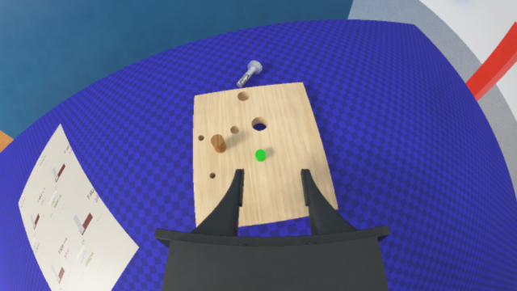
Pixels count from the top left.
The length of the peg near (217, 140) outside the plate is 18 mm.
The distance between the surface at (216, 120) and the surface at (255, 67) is 89 mm.
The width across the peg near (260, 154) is 10 mm.
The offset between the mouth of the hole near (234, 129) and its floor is 7 mm.
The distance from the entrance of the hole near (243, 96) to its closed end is 11 mm.
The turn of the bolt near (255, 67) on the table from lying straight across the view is 59 degrees.
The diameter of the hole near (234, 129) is 10 mm.
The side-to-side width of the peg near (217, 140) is 12 mm.
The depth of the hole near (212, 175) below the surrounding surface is 12 mm.
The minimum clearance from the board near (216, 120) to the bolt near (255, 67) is 6 mm.
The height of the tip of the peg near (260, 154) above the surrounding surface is 7 mm.
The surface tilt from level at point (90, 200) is 0 degrees.
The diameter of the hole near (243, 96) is 14 mm.
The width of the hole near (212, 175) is 6 mm.
